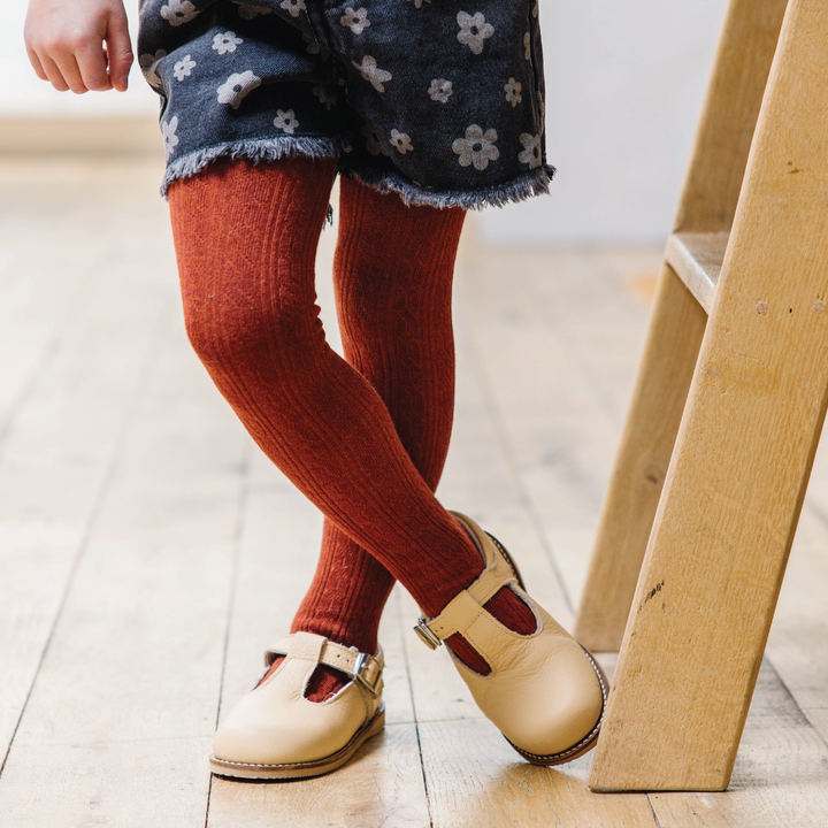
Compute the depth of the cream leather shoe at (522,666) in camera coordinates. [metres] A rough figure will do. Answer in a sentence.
The cream leather shoe at (522,666) appears at a camera distance of 0.84 metres.
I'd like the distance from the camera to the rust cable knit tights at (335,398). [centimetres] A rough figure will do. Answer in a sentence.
The rust cable knit tights at (335,398) lies at roughly 78 centimetres from the camera.
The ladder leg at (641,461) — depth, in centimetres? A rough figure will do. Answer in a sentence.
The ladder leg at (641,461) appears at a camera distance of 97 centimetres.
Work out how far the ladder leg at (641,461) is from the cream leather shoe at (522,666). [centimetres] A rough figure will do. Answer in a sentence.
Taking depth into account, the ladder leg at (641,461) and the cream leather shoe at (522,666) are 19 centimetres apart.
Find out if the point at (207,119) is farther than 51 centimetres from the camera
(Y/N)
Y
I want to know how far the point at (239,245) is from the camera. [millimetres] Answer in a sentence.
In this image, the depth of the point at (239,245) is roughly 750 millimetres.
